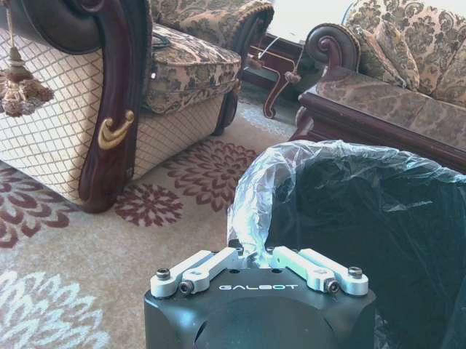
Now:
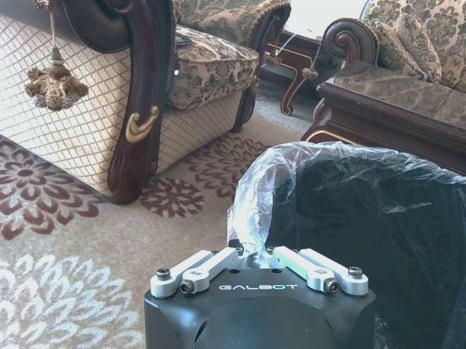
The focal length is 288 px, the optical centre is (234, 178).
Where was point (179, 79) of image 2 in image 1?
[156, 83]
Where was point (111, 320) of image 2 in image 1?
[78, 343]
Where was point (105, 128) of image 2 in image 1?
[76, 133]
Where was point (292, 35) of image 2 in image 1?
[275, 38]
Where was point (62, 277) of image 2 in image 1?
[24, 296]
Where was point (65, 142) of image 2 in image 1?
[31, 148]
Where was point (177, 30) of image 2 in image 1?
[155, 31]
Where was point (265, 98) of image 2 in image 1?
[248, 100]
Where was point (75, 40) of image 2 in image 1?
[39, 39]
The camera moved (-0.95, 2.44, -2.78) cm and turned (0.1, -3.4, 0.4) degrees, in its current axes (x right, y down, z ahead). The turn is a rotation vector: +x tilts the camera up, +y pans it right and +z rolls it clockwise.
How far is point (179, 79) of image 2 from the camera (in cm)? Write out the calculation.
Same point in image 1: (156, 83)
Lens distortion: small
Without the rotation = (156, 83) rotated by (-0.1, 3.4, -0.4) degrees = (173, 85)
Disparity in x = 173 − 179 = -6 px, too small to triangulate
Estimated depth ≈ 80.3 cm
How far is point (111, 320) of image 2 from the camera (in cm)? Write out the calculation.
Same point in image 1: (78, 343)
Lens distortion: small
Without the rotation = (78, 343) rotated by (-0.1, 3.4, -0.4) degrees = (100, 340)
Disparity in y = 340 − 320 = 20 px
Pixels from centre = 340 − 178 = 162 px
Depth = (focal length × move down − pixels from centre × move ahead) ÷ disparity = (288 × 2.44 − 162 × (-2.78)) ÷ 20 = (702.72 − (-450.36)) ÷ 20 = 1153.08 ÷ 20 = 57.7 cm
